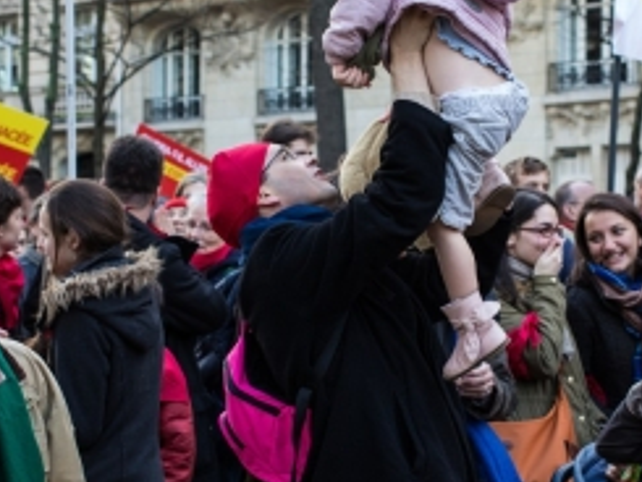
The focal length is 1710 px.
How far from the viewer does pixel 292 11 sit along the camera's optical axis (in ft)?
120

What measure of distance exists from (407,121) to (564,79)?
2892 centimetres

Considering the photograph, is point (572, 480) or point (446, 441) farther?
point (572, 480)

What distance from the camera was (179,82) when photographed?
128 feet

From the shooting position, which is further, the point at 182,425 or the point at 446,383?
the point at 182,425

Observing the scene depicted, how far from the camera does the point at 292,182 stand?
3.85 metres

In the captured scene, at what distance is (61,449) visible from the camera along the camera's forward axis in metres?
3.80

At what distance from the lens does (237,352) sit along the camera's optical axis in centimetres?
416

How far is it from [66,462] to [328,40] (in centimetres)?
109

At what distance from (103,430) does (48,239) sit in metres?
0.62

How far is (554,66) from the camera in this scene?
105ft

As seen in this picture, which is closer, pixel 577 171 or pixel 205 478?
pixel 205 478

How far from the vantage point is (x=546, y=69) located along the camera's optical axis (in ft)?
105

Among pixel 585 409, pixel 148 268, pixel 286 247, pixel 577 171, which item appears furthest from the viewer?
pixel 577 171

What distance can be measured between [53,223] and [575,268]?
94.8 inches

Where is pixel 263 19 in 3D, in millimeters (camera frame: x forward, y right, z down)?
(36672, -1231, -4736)

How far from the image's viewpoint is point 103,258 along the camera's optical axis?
17.2ft

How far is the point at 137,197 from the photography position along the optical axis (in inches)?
278

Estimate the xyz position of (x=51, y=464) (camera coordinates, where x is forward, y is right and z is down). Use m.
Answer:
(3.78, -0.59, 0.49)

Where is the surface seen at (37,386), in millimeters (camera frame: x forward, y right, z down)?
(3785, -620, 319)

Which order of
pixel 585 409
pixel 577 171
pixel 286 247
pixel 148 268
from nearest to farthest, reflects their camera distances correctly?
pixel 286 247
pixel 148 268
pixel 585 409
pixel 577 171

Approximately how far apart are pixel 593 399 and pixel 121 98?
33756 mm

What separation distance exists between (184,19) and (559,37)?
9.29 meters
